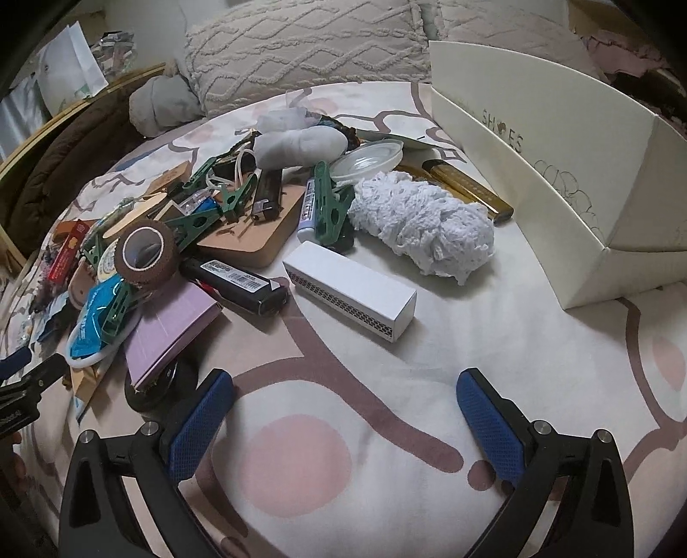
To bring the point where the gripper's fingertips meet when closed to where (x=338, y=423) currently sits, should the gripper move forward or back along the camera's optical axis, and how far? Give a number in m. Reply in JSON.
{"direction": "back", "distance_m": 0.032}

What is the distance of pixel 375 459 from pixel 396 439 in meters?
0.011

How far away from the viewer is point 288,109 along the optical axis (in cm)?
17.1

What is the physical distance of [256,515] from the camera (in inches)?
2.89

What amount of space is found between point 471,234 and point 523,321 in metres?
0.051

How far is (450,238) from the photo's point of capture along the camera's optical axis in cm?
11.0

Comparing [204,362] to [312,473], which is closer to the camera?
[312,473]

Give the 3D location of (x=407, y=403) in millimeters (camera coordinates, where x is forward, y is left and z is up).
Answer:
(98, -24, -43)

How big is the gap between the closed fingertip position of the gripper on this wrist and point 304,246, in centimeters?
6.6

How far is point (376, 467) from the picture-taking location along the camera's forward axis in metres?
0.084

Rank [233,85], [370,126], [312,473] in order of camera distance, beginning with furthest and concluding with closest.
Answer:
[233,85] > [370,126] > [312,473]

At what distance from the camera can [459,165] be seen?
0.654ft

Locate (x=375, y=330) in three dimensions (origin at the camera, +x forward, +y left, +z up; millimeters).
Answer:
(114, -13, -15)

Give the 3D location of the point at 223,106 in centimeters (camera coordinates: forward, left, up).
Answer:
(52.4, 33.2, 51.1)

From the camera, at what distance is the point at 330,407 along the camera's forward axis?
101mm

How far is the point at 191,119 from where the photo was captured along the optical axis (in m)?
0.613

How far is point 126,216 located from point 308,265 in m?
0.254

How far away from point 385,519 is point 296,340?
8.9cm

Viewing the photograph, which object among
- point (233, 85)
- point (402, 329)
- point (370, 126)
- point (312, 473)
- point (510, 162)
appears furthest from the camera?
point (233, 85)

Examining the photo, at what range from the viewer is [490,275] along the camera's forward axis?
0.420ft

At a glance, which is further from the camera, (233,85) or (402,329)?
(233,85)

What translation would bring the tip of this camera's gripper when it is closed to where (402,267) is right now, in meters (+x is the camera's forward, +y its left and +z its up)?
(0.010, -0.029, 0.052)

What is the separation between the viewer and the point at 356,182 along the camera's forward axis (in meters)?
0.145

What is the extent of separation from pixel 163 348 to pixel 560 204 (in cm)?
21.6

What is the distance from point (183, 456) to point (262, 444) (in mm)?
40

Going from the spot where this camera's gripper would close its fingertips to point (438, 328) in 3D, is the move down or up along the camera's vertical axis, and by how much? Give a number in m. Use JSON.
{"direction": "up", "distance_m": 0.022}

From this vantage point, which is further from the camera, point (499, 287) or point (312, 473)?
point (499, 287)
